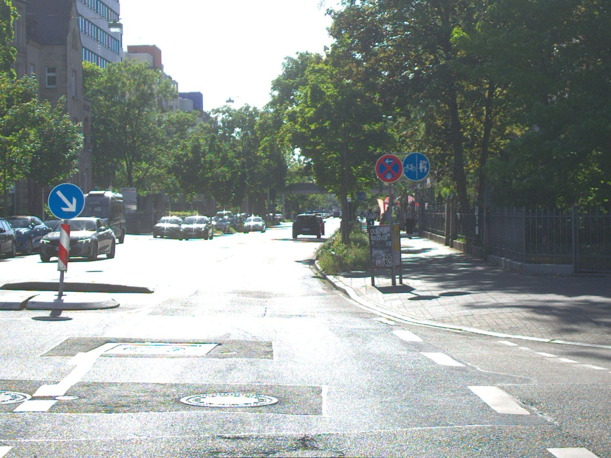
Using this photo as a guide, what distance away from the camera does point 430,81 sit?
43160 mm

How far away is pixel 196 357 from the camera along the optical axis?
13632 mm

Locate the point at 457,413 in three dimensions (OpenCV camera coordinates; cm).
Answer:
(115, 139, 994)

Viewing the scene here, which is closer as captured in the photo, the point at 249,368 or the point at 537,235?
the point at 249,368

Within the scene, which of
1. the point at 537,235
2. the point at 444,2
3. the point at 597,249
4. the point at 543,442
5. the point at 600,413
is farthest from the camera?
the point at 444,2

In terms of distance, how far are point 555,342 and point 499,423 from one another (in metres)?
6.54

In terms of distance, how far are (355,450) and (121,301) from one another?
12.8m

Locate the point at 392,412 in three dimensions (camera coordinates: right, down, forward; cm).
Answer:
(66, 138, 995)

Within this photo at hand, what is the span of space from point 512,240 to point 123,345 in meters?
19.0

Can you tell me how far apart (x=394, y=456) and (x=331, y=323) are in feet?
33.9

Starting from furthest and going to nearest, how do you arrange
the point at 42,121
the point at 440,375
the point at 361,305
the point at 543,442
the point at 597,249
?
the point at 42,121
the point at 597,249
the point at 361,305
the point at 440,375
the point at 543,442

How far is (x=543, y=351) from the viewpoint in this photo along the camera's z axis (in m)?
14.9

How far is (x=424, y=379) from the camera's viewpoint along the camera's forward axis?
38.8 feet

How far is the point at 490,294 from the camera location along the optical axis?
23.0 m

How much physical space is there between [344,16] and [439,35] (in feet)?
14.6

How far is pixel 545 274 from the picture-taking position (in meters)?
27.9

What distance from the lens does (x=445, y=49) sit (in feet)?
143

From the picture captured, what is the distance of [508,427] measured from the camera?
9335 millimetres

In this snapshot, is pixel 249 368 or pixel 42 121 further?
pixel 42 121

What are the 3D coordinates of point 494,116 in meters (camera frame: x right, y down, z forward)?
(6.82, -4.04, 47.25)

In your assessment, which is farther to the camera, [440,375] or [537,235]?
[537,235]

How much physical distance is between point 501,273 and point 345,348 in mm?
14579

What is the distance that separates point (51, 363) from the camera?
1281cm
